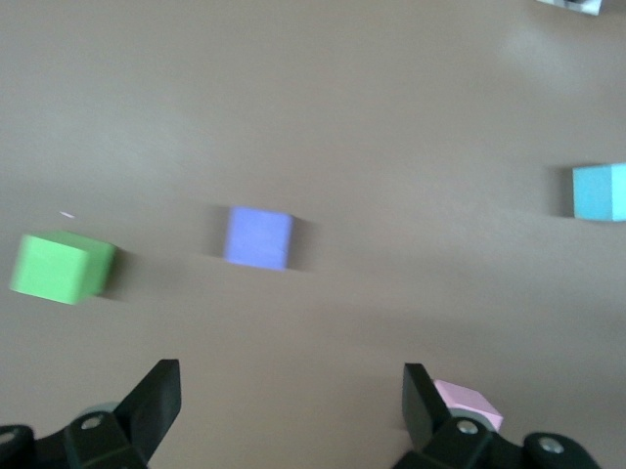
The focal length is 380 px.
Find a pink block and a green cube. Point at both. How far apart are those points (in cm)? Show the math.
Pink block: pixel (469, 400), depth: about 44.2 cm
Green cube: pixel (60, 267), depth: about 38.4 cm
Difference across the image: about 46.9 cm
Depth difference = 44.2 - 38.4 = 5.8 cm
Total distance = sqrt(difference across the image^2 + depth difference^2) = sqrt(46.9^2 + 5.8^2) = 47.3 cm
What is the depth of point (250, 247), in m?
0.392
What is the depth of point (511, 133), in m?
0.458
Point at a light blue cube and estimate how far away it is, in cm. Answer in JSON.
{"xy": [598, 191], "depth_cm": 42.9}
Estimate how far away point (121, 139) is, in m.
0.433
